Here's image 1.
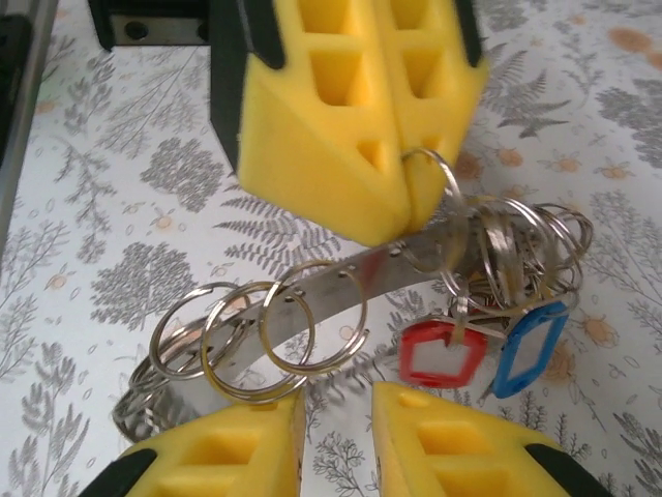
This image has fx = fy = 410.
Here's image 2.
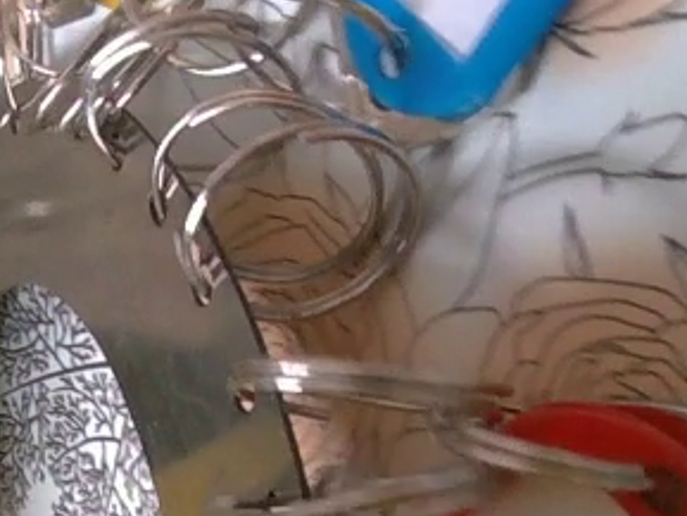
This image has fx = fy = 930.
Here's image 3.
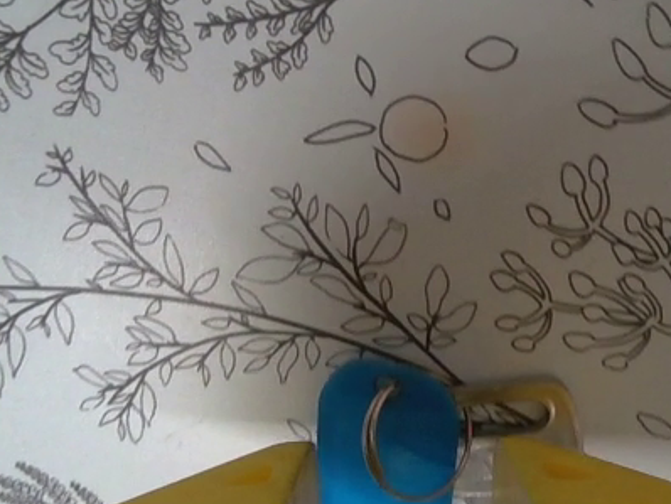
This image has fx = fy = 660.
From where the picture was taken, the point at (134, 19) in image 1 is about 11.1 cm away.
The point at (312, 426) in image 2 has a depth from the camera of 10.3 cm.
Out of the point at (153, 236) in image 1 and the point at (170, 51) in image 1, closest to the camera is the point at (153, 236) in image 1.
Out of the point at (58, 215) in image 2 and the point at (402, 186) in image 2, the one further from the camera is the point at (58, 215) in image 2.
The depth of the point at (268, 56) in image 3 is 8.5 cm.
